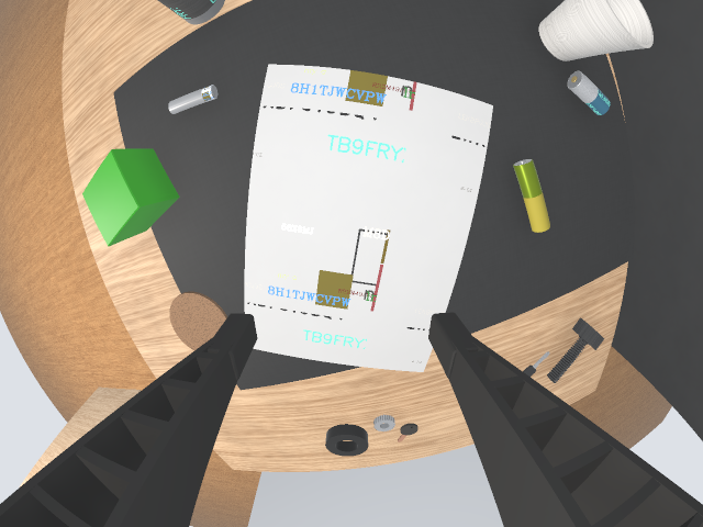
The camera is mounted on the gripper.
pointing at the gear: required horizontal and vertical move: 5.2 cm to the right; 26.2 cm down.
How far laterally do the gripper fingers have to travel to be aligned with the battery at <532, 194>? 17.6 cm to the right.
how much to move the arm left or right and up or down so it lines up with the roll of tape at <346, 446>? 0.1 cm to the right; 30.8 cm down.
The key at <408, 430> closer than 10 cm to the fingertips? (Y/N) N.
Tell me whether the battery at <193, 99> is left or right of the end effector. Left.
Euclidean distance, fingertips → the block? 21.3 cm.
